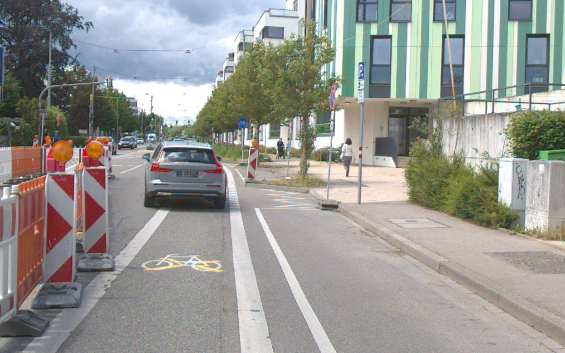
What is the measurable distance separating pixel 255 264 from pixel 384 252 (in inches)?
89.2

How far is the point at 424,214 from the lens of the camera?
1533 centimetres

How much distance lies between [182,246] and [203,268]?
6.37ft

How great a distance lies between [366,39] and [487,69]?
6516 millimetres

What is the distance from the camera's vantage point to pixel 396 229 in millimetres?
12995

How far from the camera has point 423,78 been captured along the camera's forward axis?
1515 inches

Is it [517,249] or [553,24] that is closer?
[517,249]

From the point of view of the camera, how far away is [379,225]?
13.4 meters

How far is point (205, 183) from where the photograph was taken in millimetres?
15766

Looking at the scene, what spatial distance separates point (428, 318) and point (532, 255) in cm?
362

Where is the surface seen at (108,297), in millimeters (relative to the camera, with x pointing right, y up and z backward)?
(-1749, -1155, -7455)

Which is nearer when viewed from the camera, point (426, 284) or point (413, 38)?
point (426, 284)

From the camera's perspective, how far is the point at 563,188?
11496 millimetres

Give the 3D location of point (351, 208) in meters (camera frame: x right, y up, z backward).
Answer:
(1.59, -0.70, -16.81)

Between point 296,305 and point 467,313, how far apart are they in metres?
1.64

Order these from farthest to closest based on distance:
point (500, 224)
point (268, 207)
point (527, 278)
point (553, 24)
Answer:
point (553, 24)
point (268, 207)
point (500, 224)
point (527, 278)

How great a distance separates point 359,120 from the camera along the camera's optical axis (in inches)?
1870

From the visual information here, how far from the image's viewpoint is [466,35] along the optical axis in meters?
37.8

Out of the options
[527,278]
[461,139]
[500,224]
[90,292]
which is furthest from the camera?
[461,139]

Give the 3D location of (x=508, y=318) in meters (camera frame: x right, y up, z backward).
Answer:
(2.08, -1.25, -6.78)

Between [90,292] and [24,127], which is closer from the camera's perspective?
[90,292]

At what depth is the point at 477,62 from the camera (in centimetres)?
3767

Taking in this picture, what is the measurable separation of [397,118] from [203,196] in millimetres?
32536
